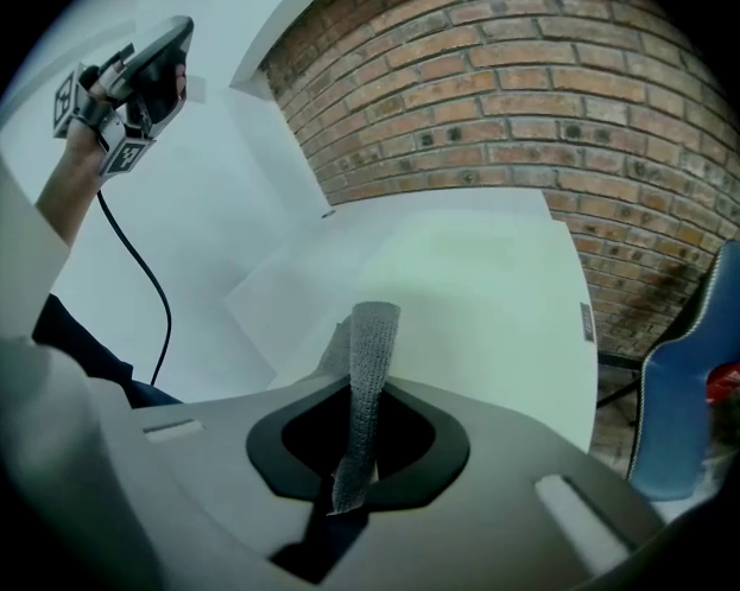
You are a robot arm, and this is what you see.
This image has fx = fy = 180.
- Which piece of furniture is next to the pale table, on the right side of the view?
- The blue chair
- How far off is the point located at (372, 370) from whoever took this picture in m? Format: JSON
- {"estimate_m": 0.094}
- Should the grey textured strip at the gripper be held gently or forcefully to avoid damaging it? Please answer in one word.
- Gently
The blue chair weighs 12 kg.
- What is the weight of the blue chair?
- The blue chair weighs 12 kg.
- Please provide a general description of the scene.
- The view shows an indoor space with a pale table, white surfaces and an exposed brick wall, and a blue chair stands at the right. A grey, textured strip is at the gripper in the foreground. At the upper left, a person's raised hand is holding or wearing a device fitted with black-and-white patterned markers.
